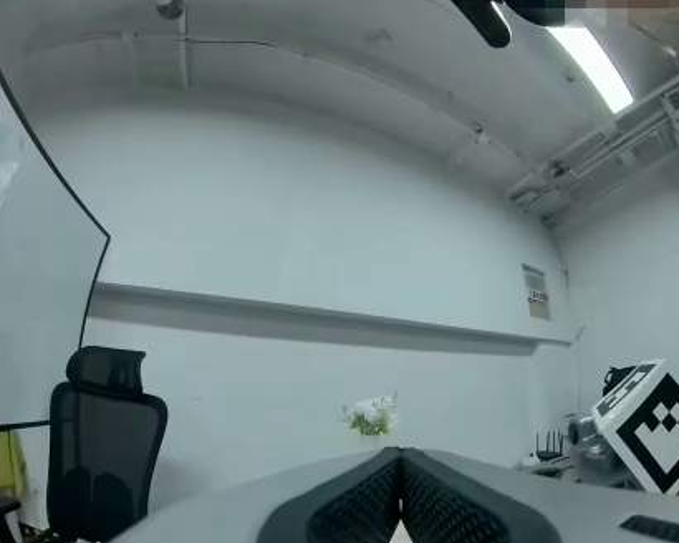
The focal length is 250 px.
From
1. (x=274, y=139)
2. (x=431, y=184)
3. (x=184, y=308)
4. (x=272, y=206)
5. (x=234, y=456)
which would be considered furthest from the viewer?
(x=431, y=184)

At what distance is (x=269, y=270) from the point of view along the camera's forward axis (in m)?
1.360

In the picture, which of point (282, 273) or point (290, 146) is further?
point (290, 146)

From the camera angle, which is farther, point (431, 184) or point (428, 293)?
point (431, 184)

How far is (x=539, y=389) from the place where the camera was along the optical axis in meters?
1.643

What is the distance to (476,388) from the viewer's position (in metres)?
1.508

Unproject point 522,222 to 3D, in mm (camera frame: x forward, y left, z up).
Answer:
(2439, -2068, 669)

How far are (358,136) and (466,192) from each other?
3.697 feet

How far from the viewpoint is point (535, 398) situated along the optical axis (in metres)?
1.603

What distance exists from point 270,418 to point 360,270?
3.168 ft

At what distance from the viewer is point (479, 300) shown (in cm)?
170.2

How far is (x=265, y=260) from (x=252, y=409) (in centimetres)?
78.3

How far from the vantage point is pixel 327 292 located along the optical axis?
4.570ft

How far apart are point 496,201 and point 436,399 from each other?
220.8cm

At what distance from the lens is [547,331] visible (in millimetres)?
1847

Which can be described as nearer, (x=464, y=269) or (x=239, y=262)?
(x=239, y=262)

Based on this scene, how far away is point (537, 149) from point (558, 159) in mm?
256

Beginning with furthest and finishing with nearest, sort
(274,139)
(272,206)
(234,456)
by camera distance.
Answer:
(274,139), (272,206), (234,456)

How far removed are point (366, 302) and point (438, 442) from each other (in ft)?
3.428

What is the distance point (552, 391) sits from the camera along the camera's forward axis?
5.448 ft

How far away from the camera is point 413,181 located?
6.636ft

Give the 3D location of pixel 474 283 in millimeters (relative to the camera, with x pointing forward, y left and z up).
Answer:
(1762, -1044, -66)

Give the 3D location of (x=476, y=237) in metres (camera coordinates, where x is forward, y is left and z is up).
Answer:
(1.996, -1.174, 0.341)
